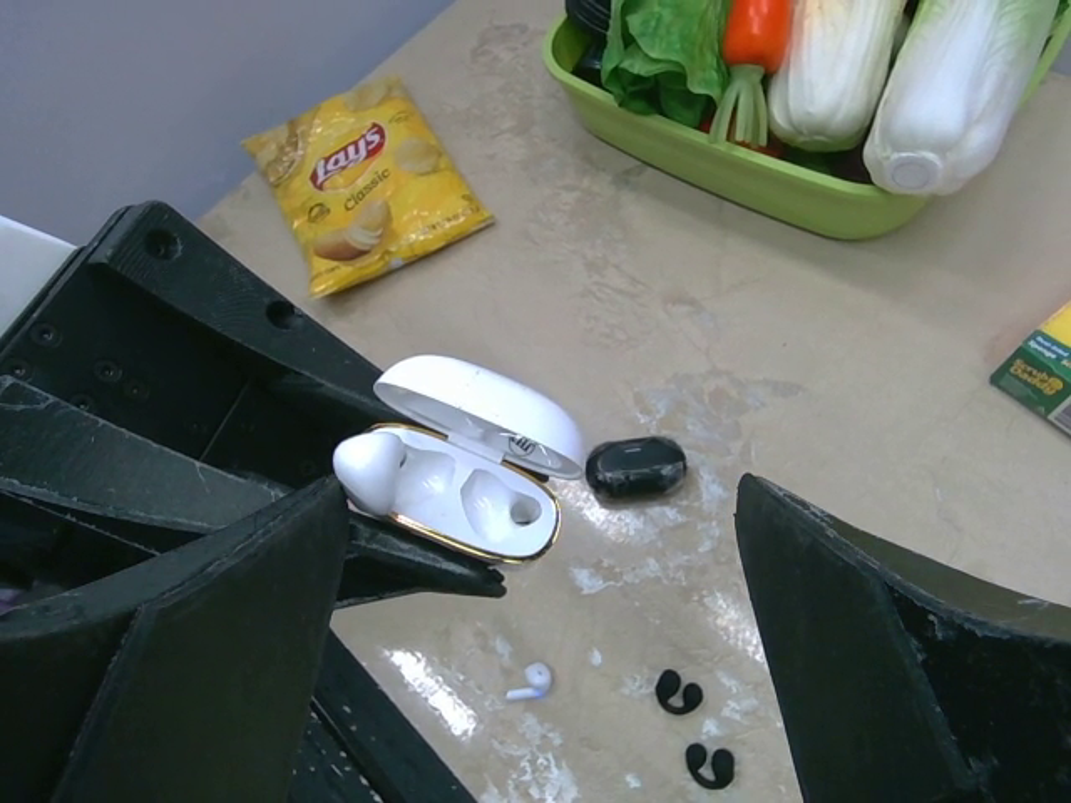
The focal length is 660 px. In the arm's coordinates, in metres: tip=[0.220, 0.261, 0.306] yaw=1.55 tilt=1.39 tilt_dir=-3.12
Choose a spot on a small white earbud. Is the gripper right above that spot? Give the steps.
Small white earbud: at (370, 459)
Where the gripper would land: (550, 504)
Offset right in the image ≈ -0.036 m
Offset up in the image ≈ 0.005 m
Image right, in the arm's axes = (cos(yaw), sin(yaw)) = (cos(1.55), sin(1.55)) = (0.021, 1.000)
Image up, in the arm's axes = (-sin(yaw), cos(yaw)) = (-1.000, 0.021)
Move = offset right · image right + offset up · image up = -0.036 · (0.021, 1.000) + 0.005 · (-1.000, 0.021) = (-0.006, -0.036) m
New position = tip + move = (0.220, 0.261) + (-0.006, -0.036) = (0.214, 0.225) m
Distance to move = √((-0.006)² + (-0.036)²) = 0.036 m
Lined up (within 0.02 m)? 0.036 ≥ 0.02, so no
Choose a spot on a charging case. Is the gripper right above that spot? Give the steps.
Charging case: at (489, 434)
Where the gripper would land: (550, 504)
Offset right in the image ≈ -0.011 m
Offset up in the image ≈ 0.013 m
Image right, in the arm's axes = (cos(yaw), sin(yaw)) = (cos(1.55), sin(1.55)) = (0.021, 1.000)
Image up, in the arm's axes = (-sin(yaw), cos(yaw)) = (-1.000, 0.021)
Move = offset right · image right + offset up · image up = -0.011 · (0.021, 1.000) + 0.013 · (-1.000, 0.021) = (-0.013, -0.011) m
New position = tip + move = (0.220, 0.261) + (-0.013, -0.011) = (0.207, 0.250) m
Distance to move = √((-0.013)² + (-0.011)²) = 0.017 m
Lined up (within 0.02 m)? 0.017 < 0.02, so yes
